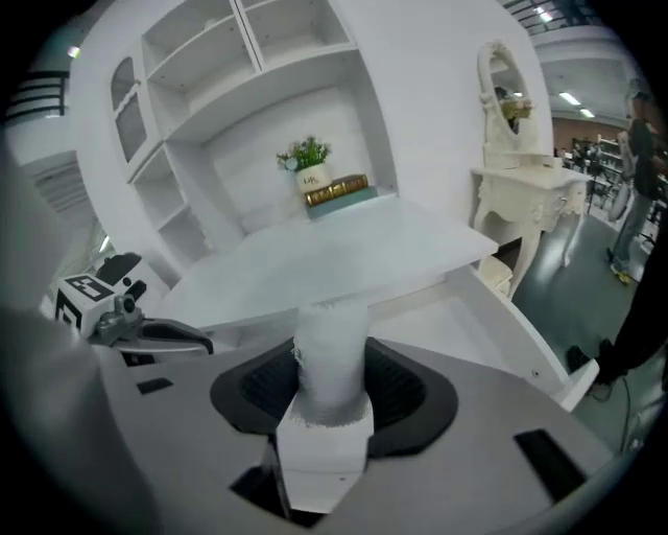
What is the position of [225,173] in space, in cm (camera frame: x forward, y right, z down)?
(57.3, -49.0, -40.7)

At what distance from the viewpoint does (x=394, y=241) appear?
0.293 metres

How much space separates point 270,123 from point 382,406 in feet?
2.714

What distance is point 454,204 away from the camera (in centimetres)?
73.3

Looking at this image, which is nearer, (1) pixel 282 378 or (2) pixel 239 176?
(1) pixel 282 378

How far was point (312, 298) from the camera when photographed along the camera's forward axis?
24.1 centimetres

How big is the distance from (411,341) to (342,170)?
0.670 metres

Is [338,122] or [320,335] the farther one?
[338,122]

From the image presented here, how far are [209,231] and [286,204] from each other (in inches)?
13.62

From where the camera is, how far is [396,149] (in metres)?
0.401

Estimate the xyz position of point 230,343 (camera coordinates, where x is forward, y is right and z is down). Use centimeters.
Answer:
(32.2, -25.6, 19.4)

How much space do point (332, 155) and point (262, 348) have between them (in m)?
0.722

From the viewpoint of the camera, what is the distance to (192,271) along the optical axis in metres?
0.570

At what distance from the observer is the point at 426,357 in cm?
6.2

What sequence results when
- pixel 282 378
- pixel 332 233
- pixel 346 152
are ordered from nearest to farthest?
pixel 282 378 < pixel 332 233 < pixel 346 152

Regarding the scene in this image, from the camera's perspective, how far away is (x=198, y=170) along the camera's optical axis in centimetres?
45.8

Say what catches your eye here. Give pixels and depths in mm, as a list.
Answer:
- small white fuzzy roll [331, 355]: 79 mm

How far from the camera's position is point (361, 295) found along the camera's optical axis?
0.219 m
